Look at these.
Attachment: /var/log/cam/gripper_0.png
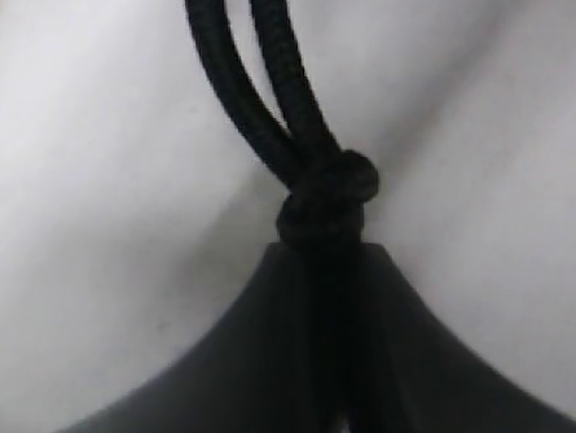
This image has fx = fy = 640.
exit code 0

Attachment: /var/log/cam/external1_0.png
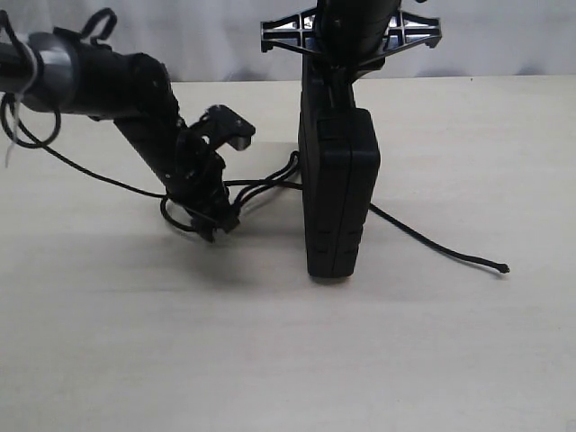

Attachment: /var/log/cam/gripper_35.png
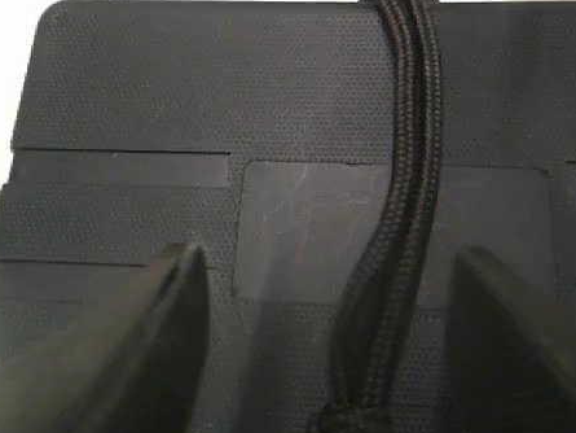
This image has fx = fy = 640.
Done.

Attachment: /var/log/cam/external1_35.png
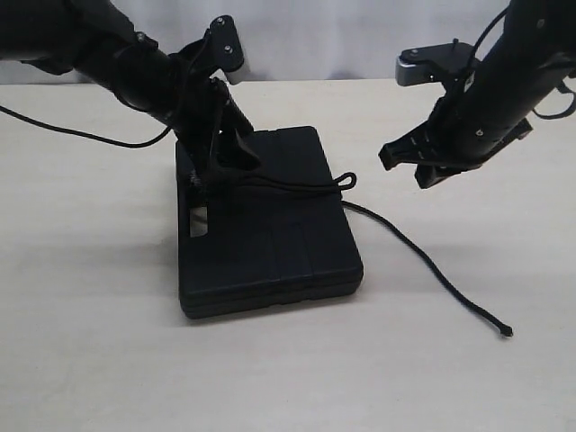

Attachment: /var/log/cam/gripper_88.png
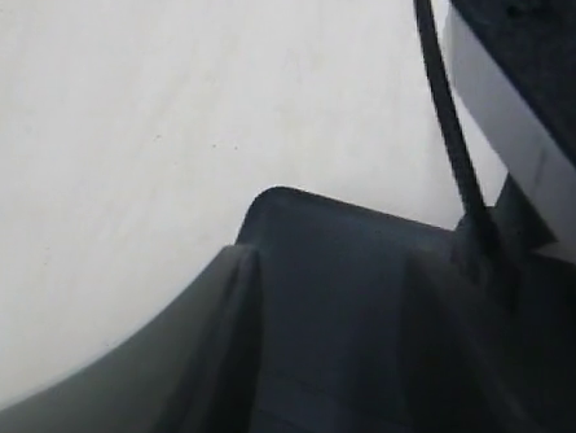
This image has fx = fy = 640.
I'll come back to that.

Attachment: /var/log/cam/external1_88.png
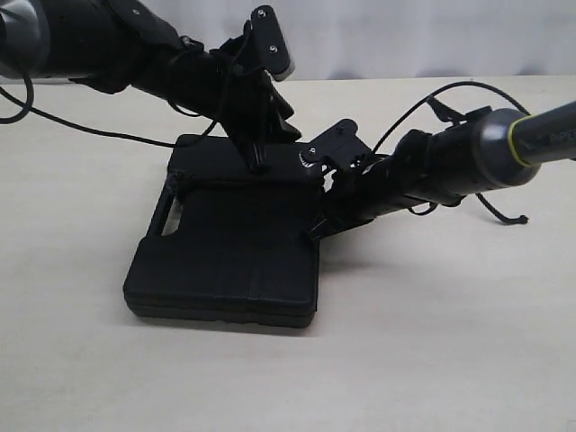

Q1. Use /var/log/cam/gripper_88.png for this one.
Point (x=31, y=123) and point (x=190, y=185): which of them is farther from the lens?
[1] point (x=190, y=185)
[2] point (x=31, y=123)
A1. 2

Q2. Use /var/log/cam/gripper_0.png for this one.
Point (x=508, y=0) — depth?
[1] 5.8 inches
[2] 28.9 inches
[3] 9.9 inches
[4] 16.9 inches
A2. 1

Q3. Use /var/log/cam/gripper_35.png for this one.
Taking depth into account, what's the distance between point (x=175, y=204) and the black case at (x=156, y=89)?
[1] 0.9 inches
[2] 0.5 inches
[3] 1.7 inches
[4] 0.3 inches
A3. 3

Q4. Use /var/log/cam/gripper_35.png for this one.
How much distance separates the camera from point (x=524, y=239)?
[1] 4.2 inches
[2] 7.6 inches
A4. 2

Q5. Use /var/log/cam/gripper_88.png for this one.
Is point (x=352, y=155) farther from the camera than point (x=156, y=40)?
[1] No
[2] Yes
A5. 1

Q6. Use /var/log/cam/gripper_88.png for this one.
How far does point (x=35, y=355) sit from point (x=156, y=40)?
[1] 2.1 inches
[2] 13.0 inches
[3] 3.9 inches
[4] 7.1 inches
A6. 4

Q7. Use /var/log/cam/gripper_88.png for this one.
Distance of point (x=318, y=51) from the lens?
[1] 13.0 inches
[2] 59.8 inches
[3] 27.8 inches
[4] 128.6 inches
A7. 1

